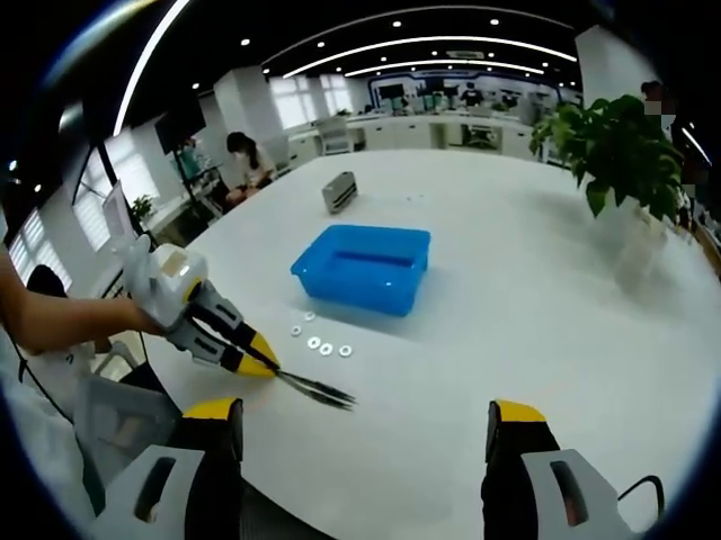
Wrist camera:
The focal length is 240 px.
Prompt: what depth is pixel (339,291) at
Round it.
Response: Around 30 centimetres

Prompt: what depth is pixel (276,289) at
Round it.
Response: Around 37 centimetres

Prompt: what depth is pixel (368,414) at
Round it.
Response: Around 21 centimetres

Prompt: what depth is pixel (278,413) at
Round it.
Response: Around 22 centimetres

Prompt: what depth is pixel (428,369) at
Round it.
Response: Around 23 centimetres

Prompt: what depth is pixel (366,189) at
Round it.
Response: Around 61 centimetres

